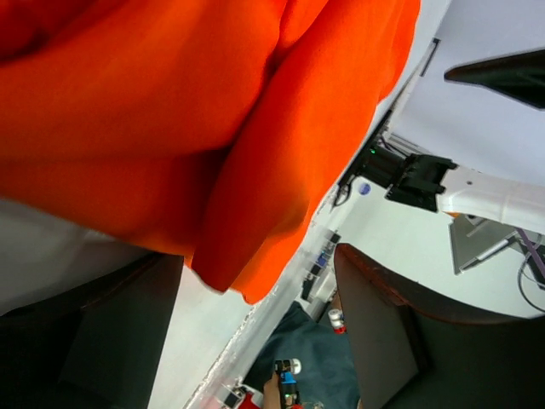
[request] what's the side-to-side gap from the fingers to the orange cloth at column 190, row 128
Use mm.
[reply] 15 mm to the left
